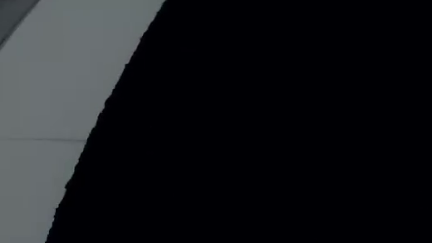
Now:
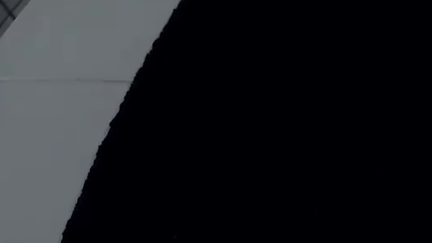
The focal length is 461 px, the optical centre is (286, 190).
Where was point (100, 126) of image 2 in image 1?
[59, 187]
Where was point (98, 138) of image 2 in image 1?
[58, 199]
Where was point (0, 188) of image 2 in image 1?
out of view
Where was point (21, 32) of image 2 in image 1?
out of view
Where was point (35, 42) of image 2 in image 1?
[2, 98]
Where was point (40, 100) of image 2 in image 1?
[6, 159]
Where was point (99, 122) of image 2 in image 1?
[58, 183]
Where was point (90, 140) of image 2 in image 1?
[51, 200]
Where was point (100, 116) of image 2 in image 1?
[60, 177]
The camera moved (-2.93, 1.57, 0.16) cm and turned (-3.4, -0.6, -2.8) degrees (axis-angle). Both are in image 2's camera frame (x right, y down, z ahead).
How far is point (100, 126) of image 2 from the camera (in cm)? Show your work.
Same point in image 1: (59, 187)
Lens distortion: too large to triangulate
Depth by eye ≈ 28.2 cm
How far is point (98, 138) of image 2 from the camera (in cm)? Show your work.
Same point in image 1: (58, 199)
Lens distortion: too large to triangulate
Depth by eye ≈ 27.7 cm
